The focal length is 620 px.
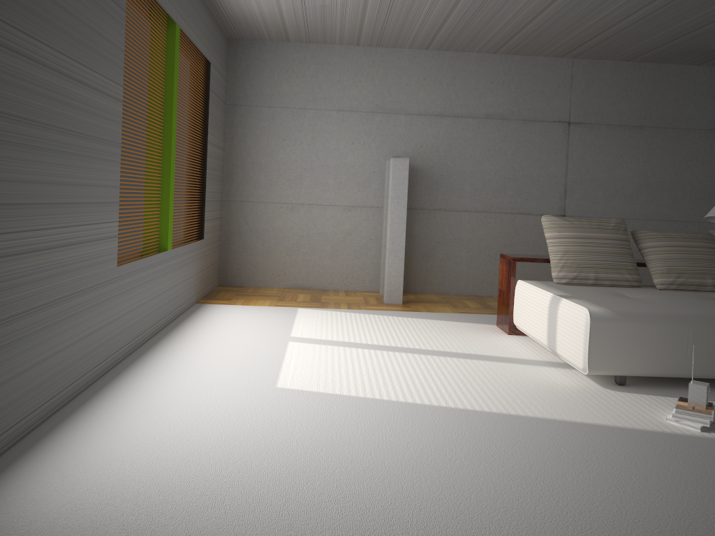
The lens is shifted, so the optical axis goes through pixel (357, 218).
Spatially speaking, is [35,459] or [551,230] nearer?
[35,459]

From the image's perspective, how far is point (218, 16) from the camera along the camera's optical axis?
686cm

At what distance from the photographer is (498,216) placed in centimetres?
805

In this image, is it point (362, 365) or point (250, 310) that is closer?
point (362, 365)

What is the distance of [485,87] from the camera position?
26.2 feet

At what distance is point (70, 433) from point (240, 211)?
16.7 feet

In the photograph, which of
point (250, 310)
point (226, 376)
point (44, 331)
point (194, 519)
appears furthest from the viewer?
point (250, 310)

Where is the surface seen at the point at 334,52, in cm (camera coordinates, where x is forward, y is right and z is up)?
(789, -29, 212)

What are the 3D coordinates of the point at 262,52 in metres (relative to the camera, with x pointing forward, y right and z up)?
(7.84, -1.21, 2.11)

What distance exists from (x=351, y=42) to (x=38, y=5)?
17.3 ft

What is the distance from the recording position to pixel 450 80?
7.96m

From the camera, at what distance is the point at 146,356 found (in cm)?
435

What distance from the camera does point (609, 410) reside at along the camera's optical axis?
365 cm

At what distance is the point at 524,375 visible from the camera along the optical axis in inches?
170

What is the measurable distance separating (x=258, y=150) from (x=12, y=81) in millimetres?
5275

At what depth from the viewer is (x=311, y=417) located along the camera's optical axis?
330cm

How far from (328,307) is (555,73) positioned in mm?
4272

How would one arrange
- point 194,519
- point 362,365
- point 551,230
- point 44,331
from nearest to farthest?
1. point 194,519
2. point 44,331
3. point 362,365
4. point 551,230

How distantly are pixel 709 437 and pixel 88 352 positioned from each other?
11.4ft

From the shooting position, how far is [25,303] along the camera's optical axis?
9.22 ft

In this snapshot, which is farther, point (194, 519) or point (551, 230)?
point (551, 230)

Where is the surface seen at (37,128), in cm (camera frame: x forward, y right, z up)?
(285, -148, 41)

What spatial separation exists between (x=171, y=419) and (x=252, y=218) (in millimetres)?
4850
